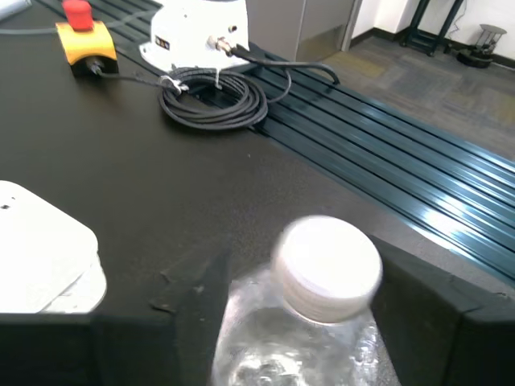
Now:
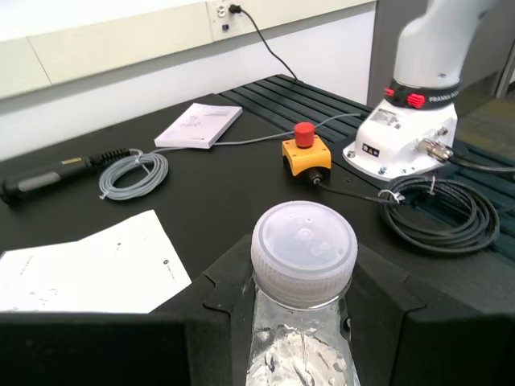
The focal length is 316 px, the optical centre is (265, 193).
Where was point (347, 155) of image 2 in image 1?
[142, 51]
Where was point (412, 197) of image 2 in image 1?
[199, 89]
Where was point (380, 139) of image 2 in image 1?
[168, 29]
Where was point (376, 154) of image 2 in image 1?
[168, 47]
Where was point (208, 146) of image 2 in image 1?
out of view
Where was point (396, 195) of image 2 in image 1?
[176, 82]
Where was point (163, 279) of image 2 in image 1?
out of view
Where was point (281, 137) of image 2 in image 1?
hidden
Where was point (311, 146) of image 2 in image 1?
[90, 31]
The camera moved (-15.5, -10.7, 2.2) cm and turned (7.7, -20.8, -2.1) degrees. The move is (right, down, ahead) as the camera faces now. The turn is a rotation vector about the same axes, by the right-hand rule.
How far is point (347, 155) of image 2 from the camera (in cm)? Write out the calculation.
In image 1: (142, 51)
Lens distortion: small
With the camera's turn undone = (142, 51) rotated by (-7.7, 20.8, 2.1) degrees = (269, 105)
Parallax in x = 269 - 347 = -78 px
Pixels from centre = 269 - 265 = 4 px
Depth = (focal length * move right - pixels from centre * move ahead) / parallax = (316 * (-15.5) - 4 * 2.2) / (-78) = (-4898 - 8.8) / (-78) = -4906.8 / (-78) = 62.9 cm
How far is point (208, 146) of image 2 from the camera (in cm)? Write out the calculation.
In image 1: out of view, so can't triangulate
Depth: about 72.0 cm
